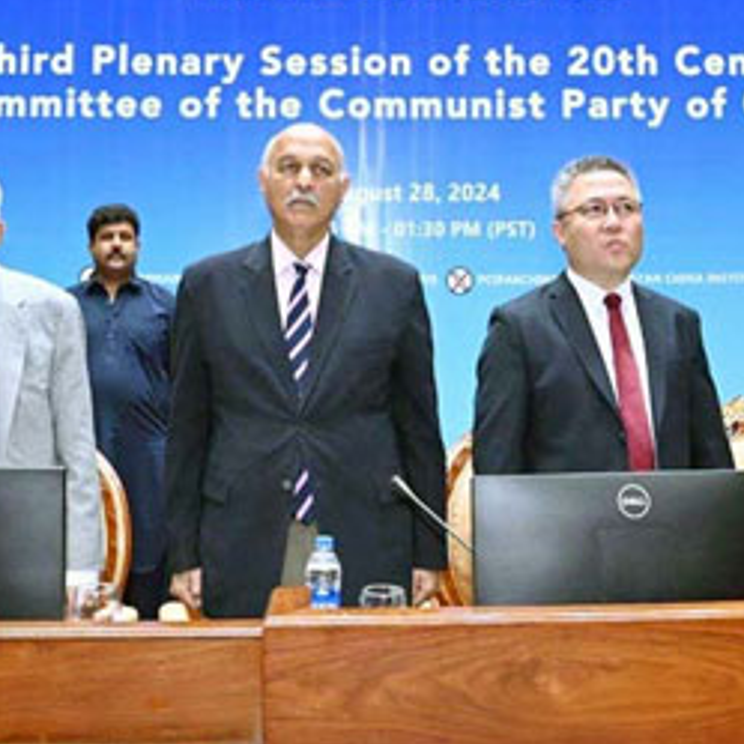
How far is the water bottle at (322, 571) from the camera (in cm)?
178.0
